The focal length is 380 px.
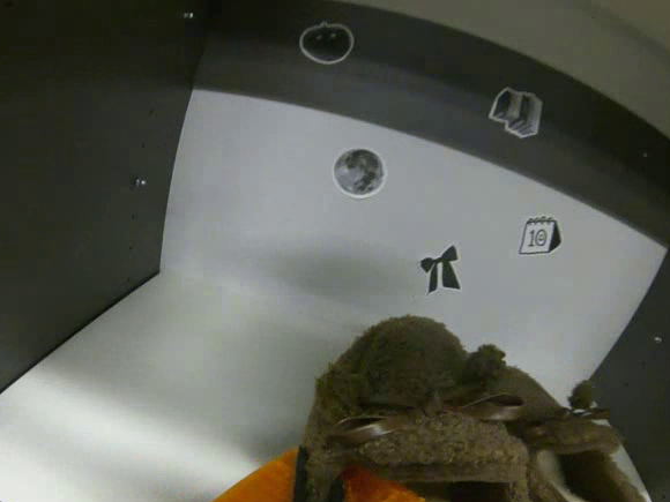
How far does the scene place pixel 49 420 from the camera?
0.135m

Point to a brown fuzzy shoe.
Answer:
(416, 390)

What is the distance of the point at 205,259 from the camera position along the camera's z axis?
31.8 centimetres

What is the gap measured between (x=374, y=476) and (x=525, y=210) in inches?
10.00

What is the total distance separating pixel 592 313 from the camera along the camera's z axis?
0.302m

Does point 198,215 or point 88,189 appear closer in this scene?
point 88,189

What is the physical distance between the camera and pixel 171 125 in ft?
0.878

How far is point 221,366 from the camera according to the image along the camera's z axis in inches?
9.40

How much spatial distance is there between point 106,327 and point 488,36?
386 millimetres

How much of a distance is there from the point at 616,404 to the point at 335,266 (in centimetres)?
31.1

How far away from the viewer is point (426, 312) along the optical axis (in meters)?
0.316

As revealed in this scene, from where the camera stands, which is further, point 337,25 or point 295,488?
point 337,25

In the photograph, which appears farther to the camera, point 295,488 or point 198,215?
point 198,215

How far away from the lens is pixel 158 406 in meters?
0.181

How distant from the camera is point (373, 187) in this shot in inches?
11.03

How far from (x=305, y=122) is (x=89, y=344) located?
0.242 metres

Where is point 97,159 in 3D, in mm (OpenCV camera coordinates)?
(-152, -72, 198)

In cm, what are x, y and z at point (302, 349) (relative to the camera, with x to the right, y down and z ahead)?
(-2.7, 9.0, 28.7)
